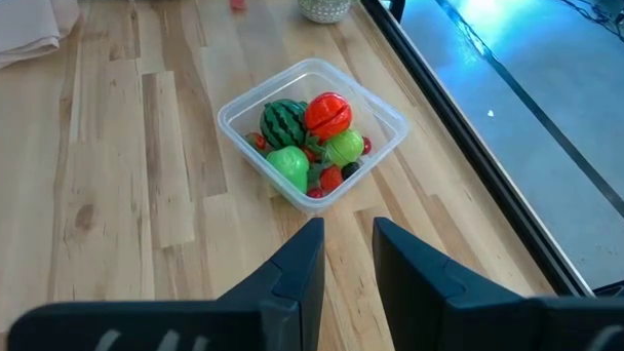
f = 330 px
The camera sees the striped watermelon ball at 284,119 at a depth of 39 cm.
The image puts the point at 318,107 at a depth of 38 cm.
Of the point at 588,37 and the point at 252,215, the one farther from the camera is the point at 588,37.
